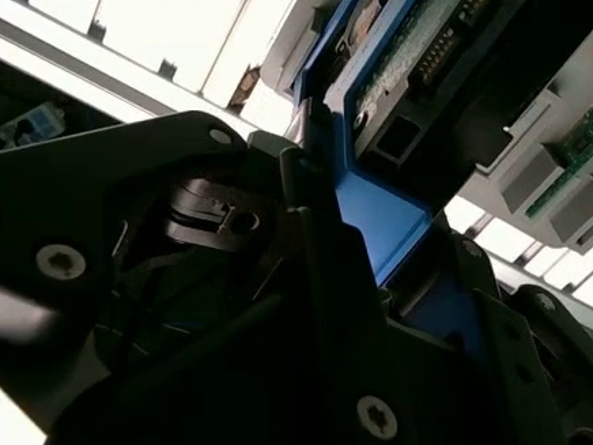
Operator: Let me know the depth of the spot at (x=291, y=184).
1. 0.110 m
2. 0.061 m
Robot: 1
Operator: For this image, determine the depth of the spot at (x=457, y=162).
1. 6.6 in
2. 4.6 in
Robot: 2
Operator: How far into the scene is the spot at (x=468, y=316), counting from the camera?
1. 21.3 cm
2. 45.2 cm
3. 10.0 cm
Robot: 3
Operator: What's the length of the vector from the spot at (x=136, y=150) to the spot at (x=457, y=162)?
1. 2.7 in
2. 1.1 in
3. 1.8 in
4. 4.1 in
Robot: 1
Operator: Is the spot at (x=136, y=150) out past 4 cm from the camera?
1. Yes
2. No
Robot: 1
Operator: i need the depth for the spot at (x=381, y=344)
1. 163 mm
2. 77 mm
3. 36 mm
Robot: 2
